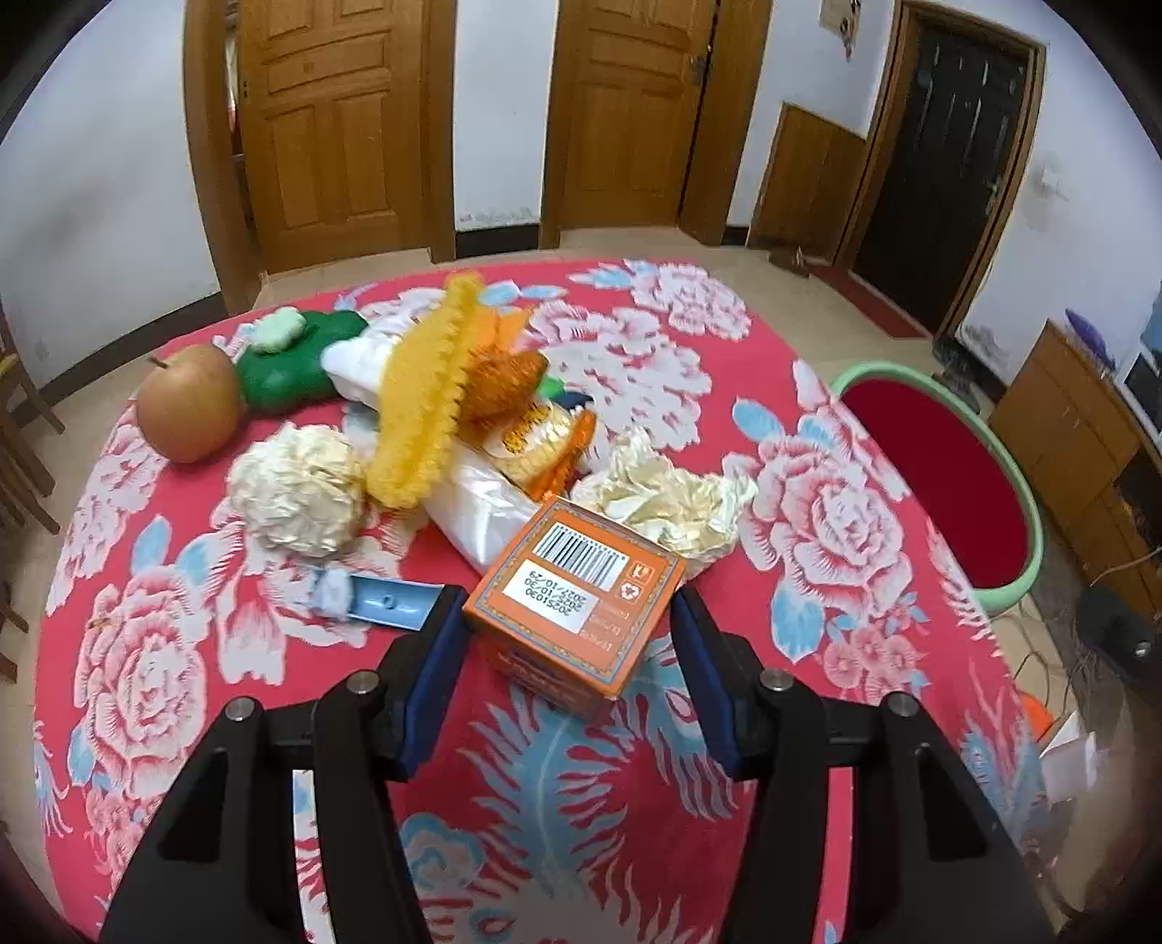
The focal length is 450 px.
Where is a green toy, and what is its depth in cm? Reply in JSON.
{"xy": [280, 381], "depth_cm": 21.1}
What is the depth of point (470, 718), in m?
0.136
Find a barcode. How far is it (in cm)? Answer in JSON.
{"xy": [566, 549], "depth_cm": 11.6}
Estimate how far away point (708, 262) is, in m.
1.829
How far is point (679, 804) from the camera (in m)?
0.120
